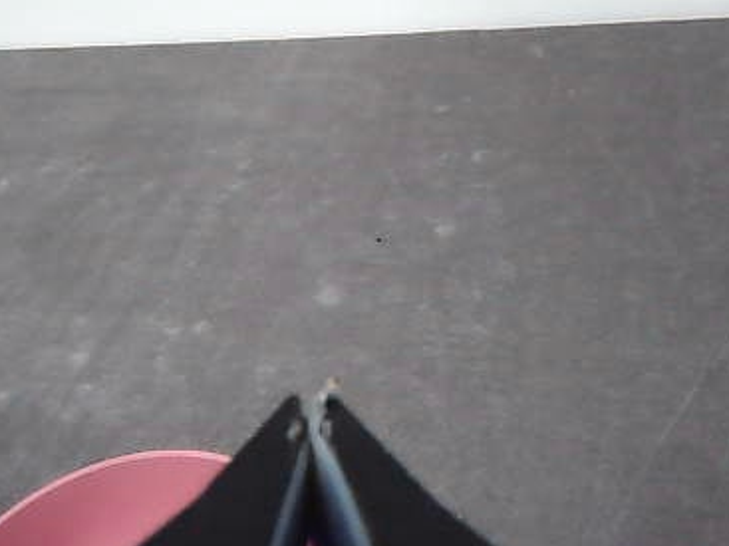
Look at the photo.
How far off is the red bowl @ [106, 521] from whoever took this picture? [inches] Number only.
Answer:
13.7
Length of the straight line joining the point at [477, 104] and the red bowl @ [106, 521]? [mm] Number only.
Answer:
437
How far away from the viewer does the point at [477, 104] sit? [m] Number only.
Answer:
0.674
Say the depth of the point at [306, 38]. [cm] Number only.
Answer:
79.3
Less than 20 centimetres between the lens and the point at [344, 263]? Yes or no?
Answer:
no
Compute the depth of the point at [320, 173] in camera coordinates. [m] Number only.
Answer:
0.621
